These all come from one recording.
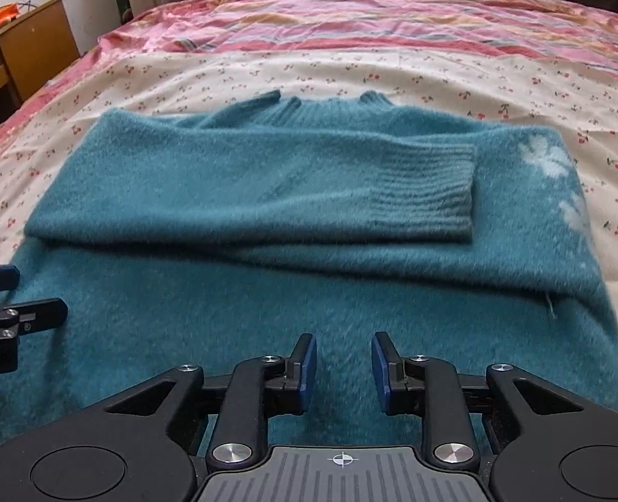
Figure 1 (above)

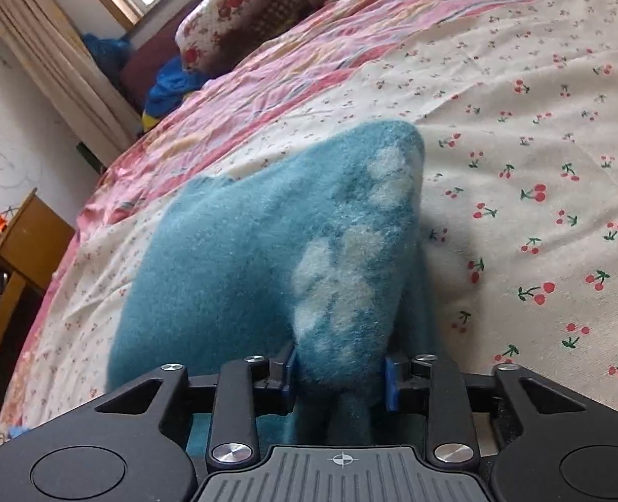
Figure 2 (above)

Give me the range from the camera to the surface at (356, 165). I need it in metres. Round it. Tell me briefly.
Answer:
0.18 m, roughly.
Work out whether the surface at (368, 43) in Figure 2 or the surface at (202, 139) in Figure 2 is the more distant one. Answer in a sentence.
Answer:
The surface at (202, 139) in Figure 2 is more distant.
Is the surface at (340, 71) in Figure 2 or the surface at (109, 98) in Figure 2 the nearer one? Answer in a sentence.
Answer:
It's the surface at (340, 71) in Figure 2.
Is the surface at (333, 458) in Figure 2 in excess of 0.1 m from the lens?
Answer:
Nope
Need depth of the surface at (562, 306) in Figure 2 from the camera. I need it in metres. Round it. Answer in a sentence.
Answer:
The surface at (562, 306) in Figure 2 sits about 0.15 m away.
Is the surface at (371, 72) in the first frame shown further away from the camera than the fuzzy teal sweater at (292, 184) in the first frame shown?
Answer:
Yep
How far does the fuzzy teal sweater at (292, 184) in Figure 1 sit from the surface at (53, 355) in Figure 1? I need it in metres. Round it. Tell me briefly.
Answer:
Around 0.19 m, point to point.
